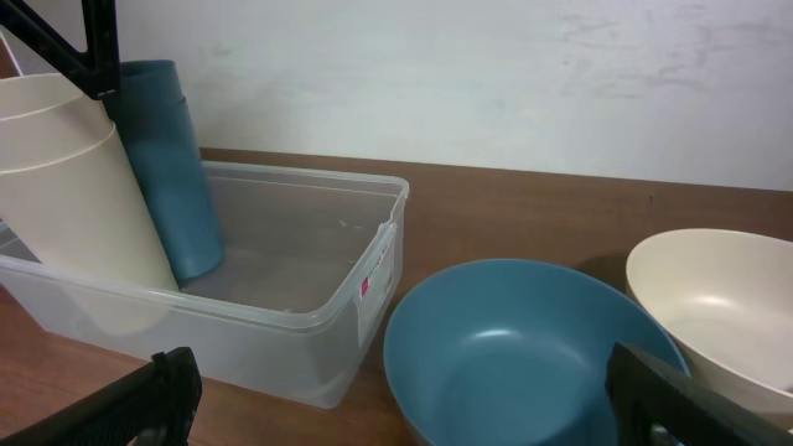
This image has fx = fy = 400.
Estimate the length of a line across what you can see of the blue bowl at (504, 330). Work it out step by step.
Actual span ≈ 16.6 cm
Edge pixels: (384, 352), (679, 352)
Span in pixels = 679 - 384 = 295 px
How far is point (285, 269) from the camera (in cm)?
41.7
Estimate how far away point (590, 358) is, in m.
0.279
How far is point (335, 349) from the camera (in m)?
0.252
